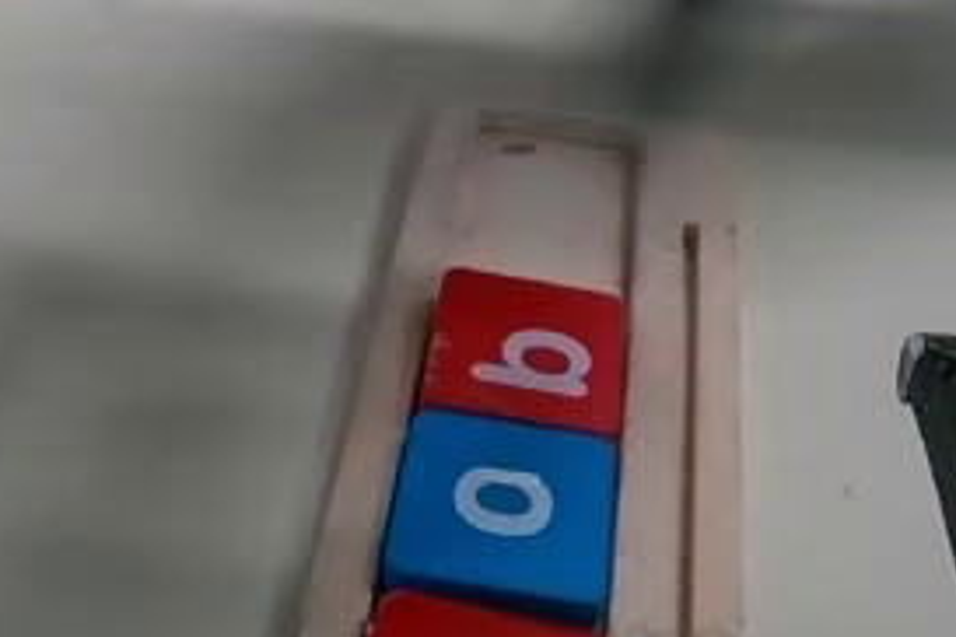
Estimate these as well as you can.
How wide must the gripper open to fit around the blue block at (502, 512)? About 3.2 cm
